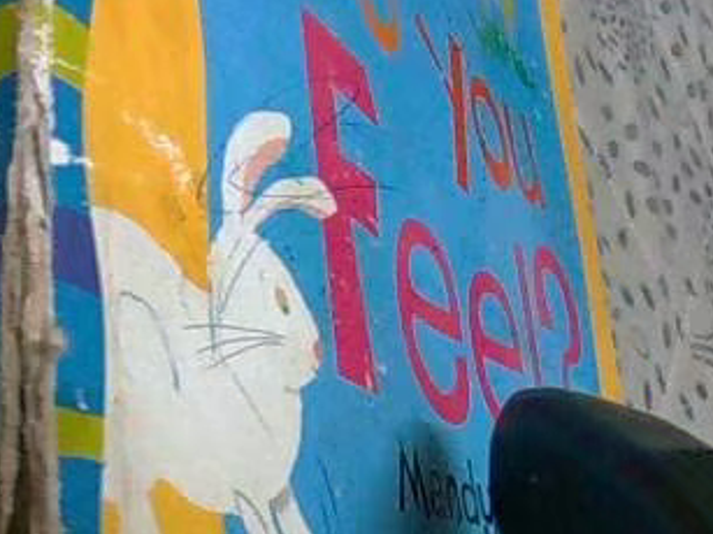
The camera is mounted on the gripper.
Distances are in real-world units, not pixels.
the point at (268, 289) → the point at (653, 47) length ... 22.6 centimetres
the point at (291, 254) observed depth ... 9.8 centimetres
z offset the point at (435, 240) from the point at (138, 59) ... 4.8 centimetres
shallower of the point at (442, 112) and the point at (653, 47) ... the point at (442, 112)
farther item, the point at (507, 374) vs the point at (268, 289) ... the point at (507, 374)
